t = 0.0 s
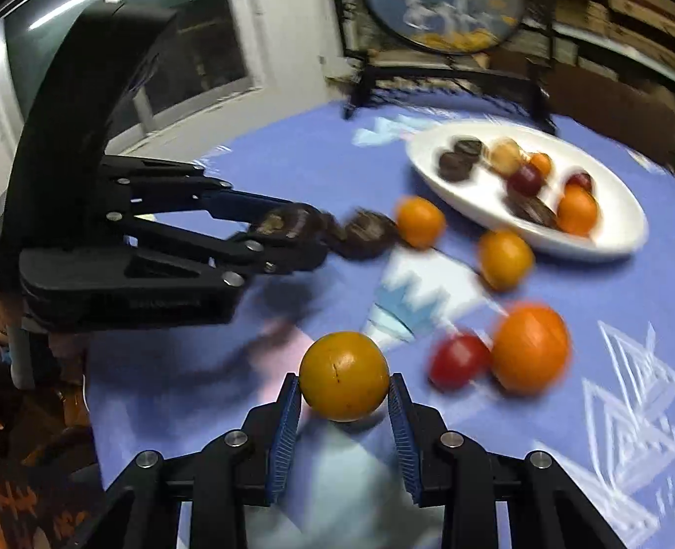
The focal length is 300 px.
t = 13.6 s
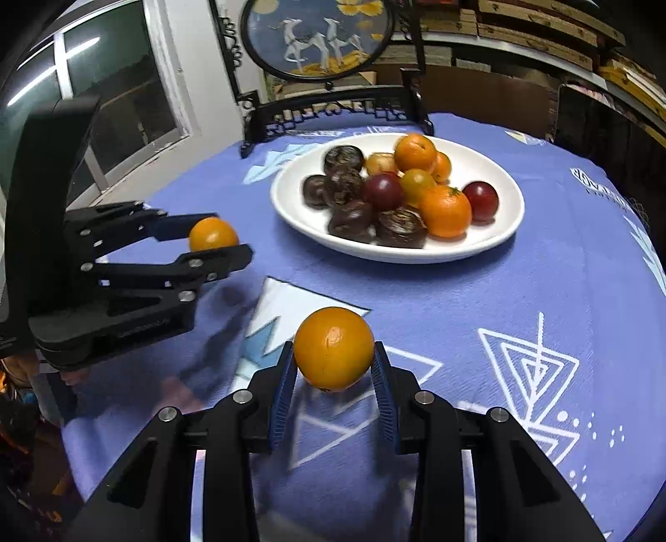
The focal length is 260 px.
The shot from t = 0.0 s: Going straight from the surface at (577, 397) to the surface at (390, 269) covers 15.0cm.
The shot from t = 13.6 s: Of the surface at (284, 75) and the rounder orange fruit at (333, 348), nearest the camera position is the rounder orange fruit at (333, 348).
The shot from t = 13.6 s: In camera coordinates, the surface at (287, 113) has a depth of 45.5cm.
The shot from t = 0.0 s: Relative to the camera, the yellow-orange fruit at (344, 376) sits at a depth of 10.4cm.
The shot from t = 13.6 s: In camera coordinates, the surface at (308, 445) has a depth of 11.8cm.
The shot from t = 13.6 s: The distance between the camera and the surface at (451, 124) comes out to 44.5cm.
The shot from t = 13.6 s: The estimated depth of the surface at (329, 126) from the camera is 48.3cm.
